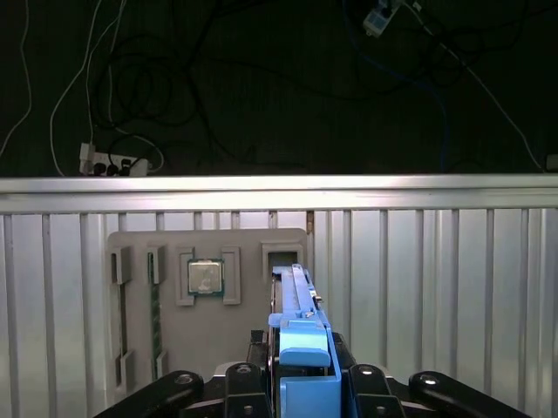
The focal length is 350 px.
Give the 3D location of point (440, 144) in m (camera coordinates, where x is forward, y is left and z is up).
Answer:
(1.227, -0.578, 0.249)

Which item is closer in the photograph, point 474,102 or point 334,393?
point 334,393

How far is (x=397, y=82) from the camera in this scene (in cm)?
120.8

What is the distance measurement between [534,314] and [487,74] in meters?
1.129

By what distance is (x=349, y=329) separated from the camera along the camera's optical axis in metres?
0.378

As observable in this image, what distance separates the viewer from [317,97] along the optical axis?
47.26 inches

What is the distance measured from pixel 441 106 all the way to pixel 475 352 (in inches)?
41.54

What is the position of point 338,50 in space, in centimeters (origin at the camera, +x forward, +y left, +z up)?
(119.5, -20.8, 56.8)

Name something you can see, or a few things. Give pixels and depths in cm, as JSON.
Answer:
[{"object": "disk", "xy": [298, 305], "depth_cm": 16.6}]

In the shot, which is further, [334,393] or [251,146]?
[251,146]

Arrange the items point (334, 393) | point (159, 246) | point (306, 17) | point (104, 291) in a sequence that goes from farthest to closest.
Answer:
point (306, 17) → point (104, 291) → point (159, 246) → point (334, 393)

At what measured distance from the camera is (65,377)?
1.208 feet

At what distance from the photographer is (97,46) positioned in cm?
117.1

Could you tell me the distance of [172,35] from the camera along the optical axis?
1174mm

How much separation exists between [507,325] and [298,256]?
0.838ft

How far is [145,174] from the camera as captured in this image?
118.2cm

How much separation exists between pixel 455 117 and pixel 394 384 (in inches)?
52.18

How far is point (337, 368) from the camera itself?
0.388ft
